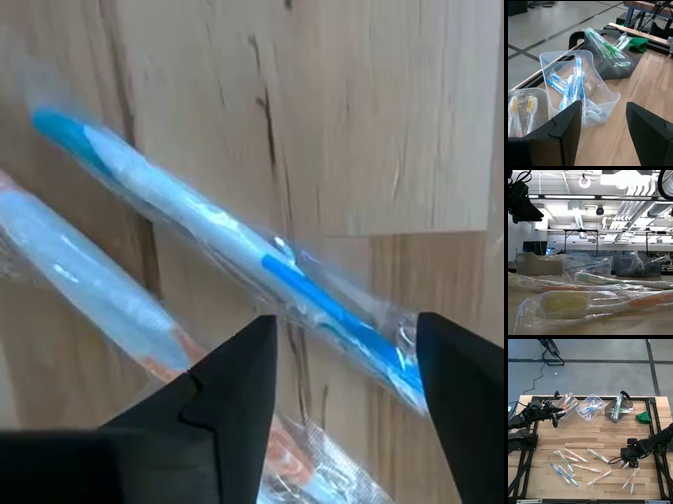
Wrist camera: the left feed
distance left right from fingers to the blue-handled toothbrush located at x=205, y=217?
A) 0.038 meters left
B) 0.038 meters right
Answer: A) 0.038 meters left
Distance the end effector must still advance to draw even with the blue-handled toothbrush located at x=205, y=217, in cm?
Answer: 1.5 centimeters
